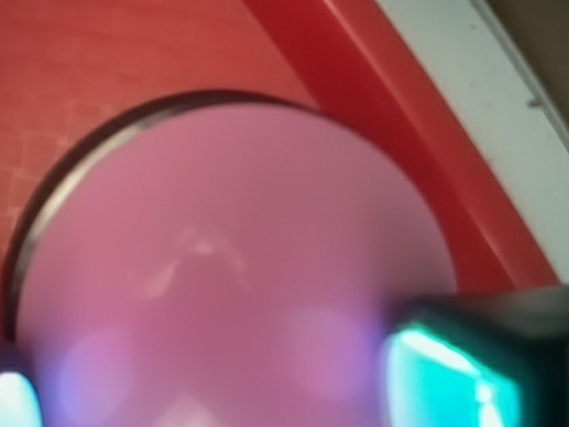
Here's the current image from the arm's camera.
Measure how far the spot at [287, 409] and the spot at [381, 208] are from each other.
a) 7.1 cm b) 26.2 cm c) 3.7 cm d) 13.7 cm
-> c
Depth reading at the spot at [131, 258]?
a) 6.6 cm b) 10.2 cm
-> a
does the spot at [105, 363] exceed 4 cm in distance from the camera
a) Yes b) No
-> a
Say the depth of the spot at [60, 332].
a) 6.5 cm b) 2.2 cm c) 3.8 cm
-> a
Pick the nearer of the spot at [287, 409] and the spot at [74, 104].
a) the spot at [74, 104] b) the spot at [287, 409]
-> b
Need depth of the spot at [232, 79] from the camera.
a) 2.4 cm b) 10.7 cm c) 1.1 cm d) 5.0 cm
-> b
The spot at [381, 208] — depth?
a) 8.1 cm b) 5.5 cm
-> a
